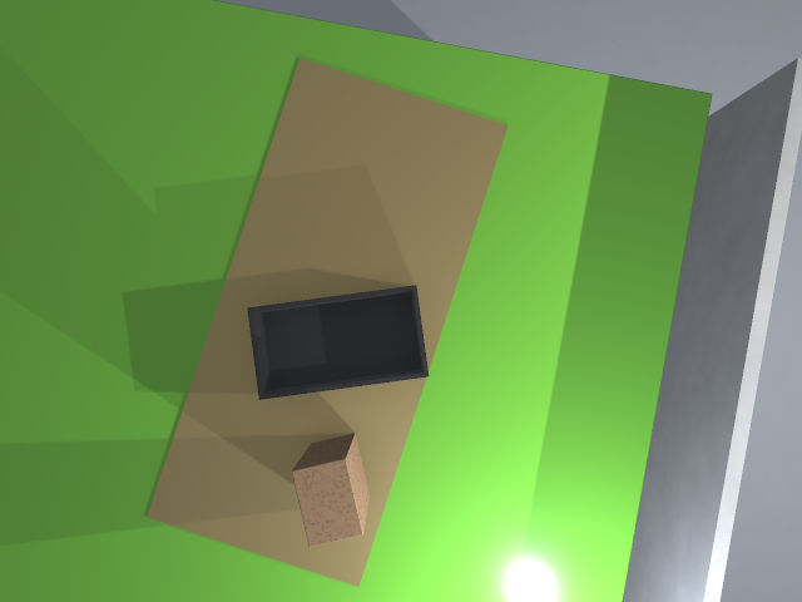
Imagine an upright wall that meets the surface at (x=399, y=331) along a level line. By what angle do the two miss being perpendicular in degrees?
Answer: ~0 degrees
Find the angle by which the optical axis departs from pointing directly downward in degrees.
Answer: ~2 degrees
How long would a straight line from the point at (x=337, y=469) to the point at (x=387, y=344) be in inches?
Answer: ~9 inches
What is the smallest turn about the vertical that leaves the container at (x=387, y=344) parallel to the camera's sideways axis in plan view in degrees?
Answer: ~8 degrees
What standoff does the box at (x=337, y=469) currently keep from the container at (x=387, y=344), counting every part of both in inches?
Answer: ~3 inches
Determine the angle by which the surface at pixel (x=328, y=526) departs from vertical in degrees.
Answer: ~90 degrees
